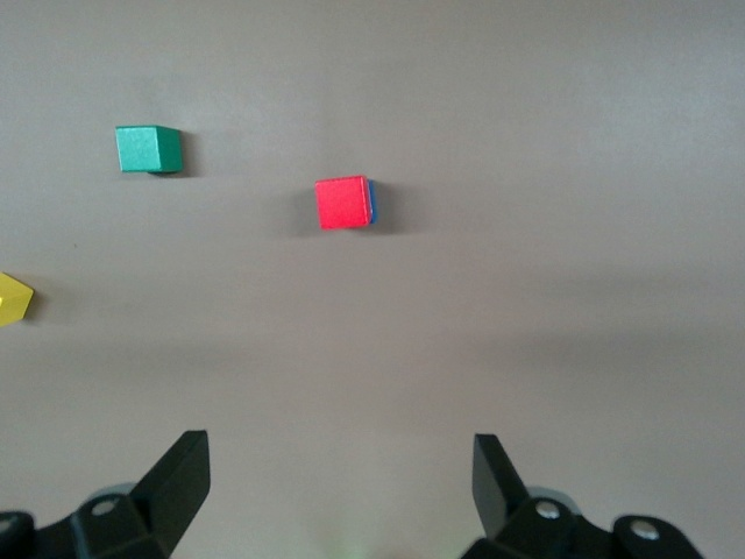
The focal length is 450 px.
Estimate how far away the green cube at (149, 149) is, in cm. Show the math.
Real span: about 5.1 cm
Endpoints: (149, 125), (149, 171)
Span in the image = 171 - 125 = 46 px
Distance = focal length * real span / span in the image = 450 * 5.1 / 46 = 49.9 cm
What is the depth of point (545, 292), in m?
0.550
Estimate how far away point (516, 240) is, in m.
0.539
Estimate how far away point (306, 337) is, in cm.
58.8
